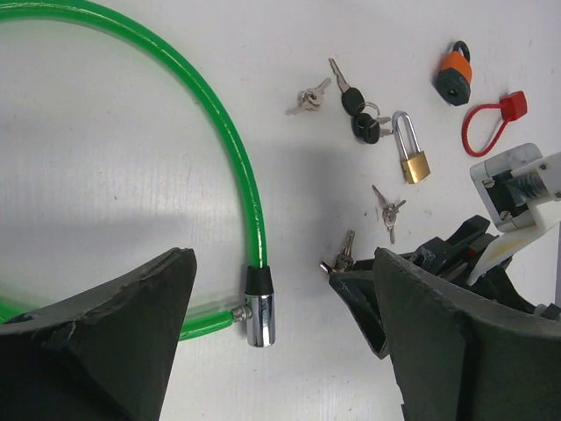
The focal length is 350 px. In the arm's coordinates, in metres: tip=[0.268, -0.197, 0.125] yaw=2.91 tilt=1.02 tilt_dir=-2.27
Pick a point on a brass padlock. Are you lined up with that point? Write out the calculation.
Brass padlock: at (412, 160)
Going straight down, the gripper lands at: (191, 238)
Offset right in the image ≈ 0.225 m
Offset up in the image ≈ 0.070 m
Image right, in the arm's axes = (cos(yaw), sin(yaw)) = (cos(2.91), sin(2.91)) = (-0.973, 0.230)
Image up, in the arm's axes = (-sin(yaw), cos(yaw)) = (-0.230, -0.973)
Move = offset right × image right + offset up × image up = 0.225 × (-0.973, 0.230) + 0.070 × (-0.230, -0.973) = (-0.235, -0.016) m
New position = tip + move = (0.268, -0.197) + (-0.235, -0.016) = (0.033, -0.213) m
Length of the move = √((-0.235)² + (-0.016)²) = 0.236 m
Lined up (within 0.02 m)? 0.236 ≥ 0.02, so no
